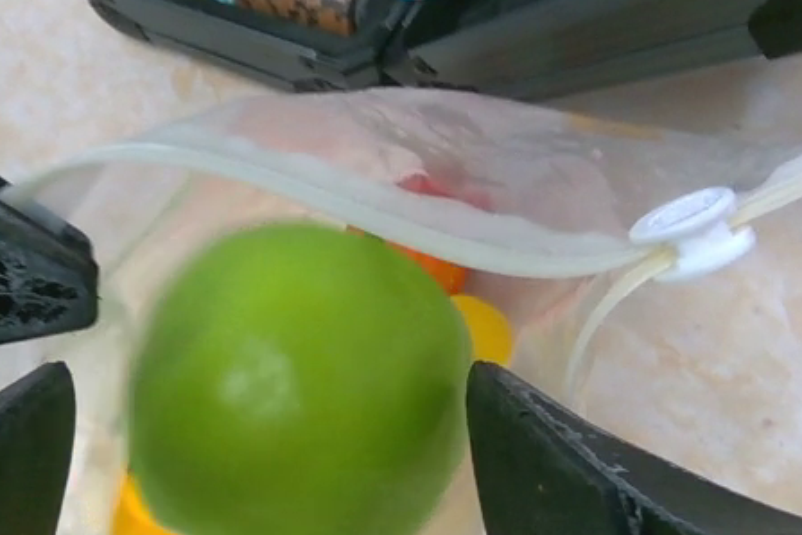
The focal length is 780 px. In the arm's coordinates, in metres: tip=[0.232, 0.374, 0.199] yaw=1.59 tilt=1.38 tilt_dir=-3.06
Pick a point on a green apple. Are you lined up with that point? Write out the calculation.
Green apple: at (305, 347)
Going straight down, the gripper lands at: (272, 379)
Gap right in the picture ≈ 0.010 m
Gap up in the picture ≈ 0.001 m
Picture right, in the arm's axes = (cos(yaw), sin(yaw)) = (cos(1.59), sin(1.59)) = (-0.019, 1.000)
Picture up, in the arm's axes = (-sin(yaw), cos(yaw)) = (-1.000, -0.019)
Move = gap right * picture right + gap up * picture up = 0.010 * (-0.019, 1.000) + 0.001 * (-1.000, -0.019) = (-0.001, 0.010) m
New position = tip + move = (0.232, 0.374) + (-0.001, 0.010) = (0.231, 0.384) m
Length of the move = sqrt((-0.001)^2 + 0.010^2) = 0.010 m
Lined up (within 0.02 m)? 0.010 < 0.02, so yes
